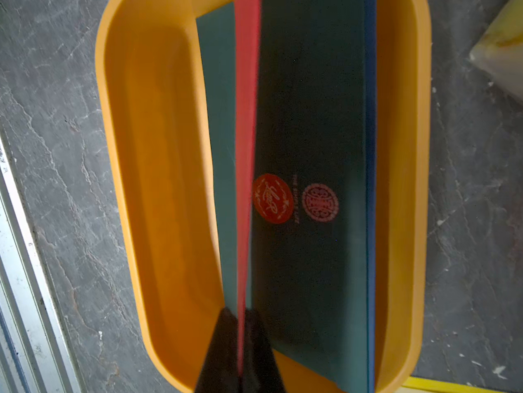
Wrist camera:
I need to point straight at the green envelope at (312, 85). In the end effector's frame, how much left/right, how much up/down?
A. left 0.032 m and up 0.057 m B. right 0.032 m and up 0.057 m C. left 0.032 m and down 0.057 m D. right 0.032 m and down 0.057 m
B

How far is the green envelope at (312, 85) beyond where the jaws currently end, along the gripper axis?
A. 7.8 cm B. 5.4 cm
A

